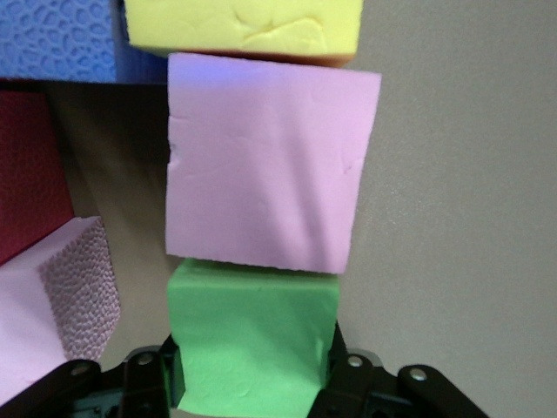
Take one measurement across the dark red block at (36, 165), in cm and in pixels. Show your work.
True span ≈ 6.5 cm
Opposite edges: (36, 93), (36, 241)
Span in the image = 241 - 93 = 148 px
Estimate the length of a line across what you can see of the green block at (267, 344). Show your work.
True span ≈ 5.6 cm
Opposite edges: (171, 334), (328, 351)
Span in the image = √((328 - 171)² + (351 - 334)²) = 158 px
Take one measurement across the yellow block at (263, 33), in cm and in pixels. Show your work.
True span ≈ 6.1 cm
Opposite edges: (128, 33), (359, 33)
Span in the image = 359 - 128 = 231 px
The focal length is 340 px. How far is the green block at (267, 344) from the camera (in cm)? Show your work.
Distance = focal length × true span / span in the image = 340 × 5.6 / 158 = 12.1 cm
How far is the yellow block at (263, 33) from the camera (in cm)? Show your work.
Distance = focal length × true span / span in the image = 340 × 6.1 / 231 = 9.0 cm
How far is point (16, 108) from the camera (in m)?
0.13
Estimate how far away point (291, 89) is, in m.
0.09
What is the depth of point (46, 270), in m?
0.12
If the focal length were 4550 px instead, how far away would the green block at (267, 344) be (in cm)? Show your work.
Distance = focal length × true span / span in the image = 4550 × 5.6 / 158 = 161.3 cm
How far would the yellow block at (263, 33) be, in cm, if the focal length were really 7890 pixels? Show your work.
Distance = focal length × true span / span in the image = 7890 × 6.1 / 231 = 208.4 cm
